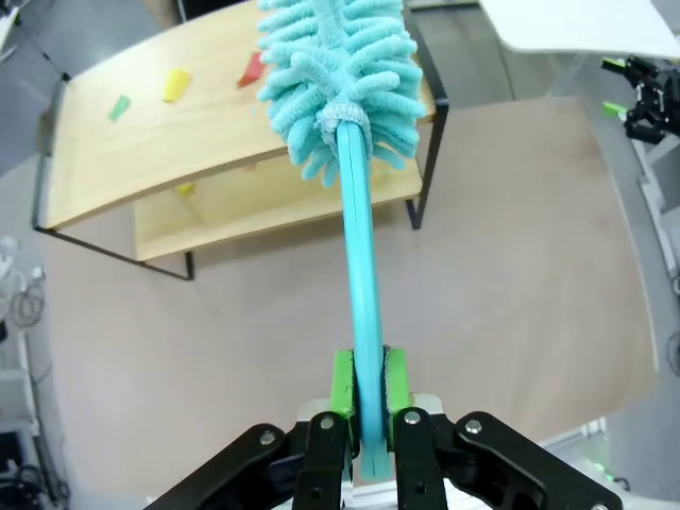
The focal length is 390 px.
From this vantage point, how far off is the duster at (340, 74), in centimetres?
That's 14 cm.
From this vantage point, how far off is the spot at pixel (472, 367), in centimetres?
That's 57 cm.
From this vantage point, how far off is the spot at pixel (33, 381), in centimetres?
That's 156 cm.
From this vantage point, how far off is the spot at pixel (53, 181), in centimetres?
That's 32 cm.
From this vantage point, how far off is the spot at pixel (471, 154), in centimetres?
That's 63 cm.
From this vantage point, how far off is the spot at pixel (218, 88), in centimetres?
That's 31 cm.
